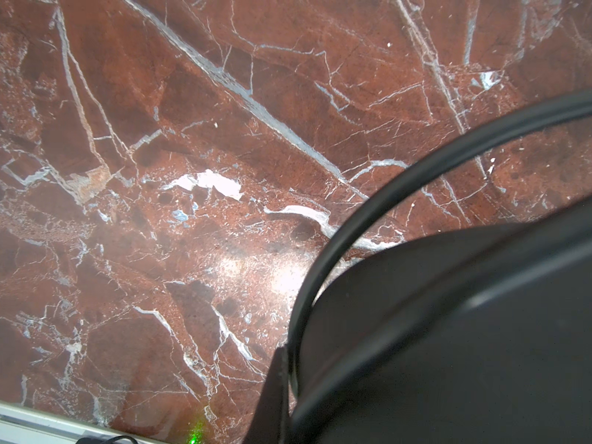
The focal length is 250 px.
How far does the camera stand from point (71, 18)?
153 mm

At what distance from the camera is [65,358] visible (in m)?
0.215

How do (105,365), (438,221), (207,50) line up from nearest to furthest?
(207,50) < (438,221) < (105,365)

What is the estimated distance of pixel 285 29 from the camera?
0.151 metres

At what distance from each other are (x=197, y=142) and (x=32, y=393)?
264 millimetres

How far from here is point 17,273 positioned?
19.6cm

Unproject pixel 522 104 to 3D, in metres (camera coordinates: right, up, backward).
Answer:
(0.145, 0.070, -0.158)

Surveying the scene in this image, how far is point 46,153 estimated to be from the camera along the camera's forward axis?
0.173 meters

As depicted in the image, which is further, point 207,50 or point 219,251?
point 219,251

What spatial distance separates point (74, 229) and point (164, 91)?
4.67 inches

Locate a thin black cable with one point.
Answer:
[366,200]

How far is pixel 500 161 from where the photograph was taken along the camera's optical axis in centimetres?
16.6

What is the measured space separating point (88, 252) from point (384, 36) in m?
0.250

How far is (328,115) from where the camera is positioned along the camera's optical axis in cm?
16.2

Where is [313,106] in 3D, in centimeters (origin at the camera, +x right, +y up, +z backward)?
(1.2, 7.0, -16.1)

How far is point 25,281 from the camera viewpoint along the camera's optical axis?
198 mm

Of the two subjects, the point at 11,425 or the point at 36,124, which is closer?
the point at 36,124

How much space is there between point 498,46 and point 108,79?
24.5 centimetres
